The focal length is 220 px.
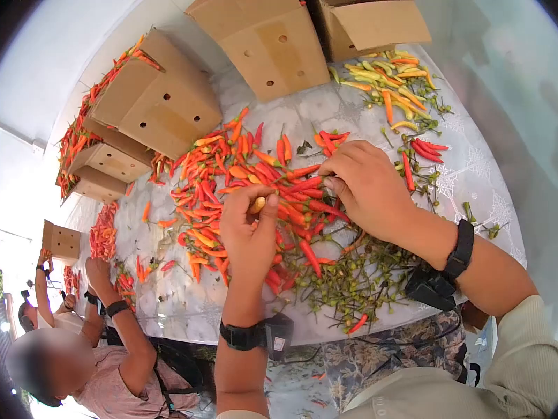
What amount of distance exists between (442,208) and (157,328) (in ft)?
1.94

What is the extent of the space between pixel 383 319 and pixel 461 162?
0.26 meters

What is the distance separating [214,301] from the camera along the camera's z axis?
1.086ft

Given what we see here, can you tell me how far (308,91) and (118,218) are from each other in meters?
0.65

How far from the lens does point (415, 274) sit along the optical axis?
0.21 m

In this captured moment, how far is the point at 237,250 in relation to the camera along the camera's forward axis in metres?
0.24

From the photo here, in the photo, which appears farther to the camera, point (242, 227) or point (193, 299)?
point (193, 299)

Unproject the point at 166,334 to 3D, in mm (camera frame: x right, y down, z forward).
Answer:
(-248, 265, 359)

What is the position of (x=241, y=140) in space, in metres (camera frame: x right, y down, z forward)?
(-0.072, -0.132, 0.394)

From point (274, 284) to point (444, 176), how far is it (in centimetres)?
29.7

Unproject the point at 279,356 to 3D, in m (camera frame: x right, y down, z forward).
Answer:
(-0.007, 0.727, 0.884)

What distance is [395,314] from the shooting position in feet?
0.73

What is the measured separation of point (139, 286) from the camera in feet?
1.40

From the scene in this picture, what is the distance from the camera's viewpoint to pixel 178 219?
413 millimetres

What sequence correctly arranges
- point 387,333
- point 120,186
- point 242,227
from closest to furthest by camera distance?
point 242,227, point 387,333, point 120,186

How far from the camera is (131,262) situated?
46.3 centimetres

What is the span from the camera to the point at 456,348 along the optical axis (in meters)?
0.27

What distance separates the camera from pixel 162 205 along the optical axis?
1.491 ft

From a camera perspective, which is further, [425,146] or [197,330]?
[197,330]

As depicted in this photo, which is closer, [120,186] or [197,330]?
[197,330]

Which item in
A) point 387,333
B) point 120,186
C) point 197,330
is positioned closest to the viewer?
point 197,330

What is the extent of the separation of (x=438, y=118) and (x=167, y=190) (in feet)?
1.90

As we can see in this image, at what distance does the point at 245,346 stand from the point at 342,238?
0.20m
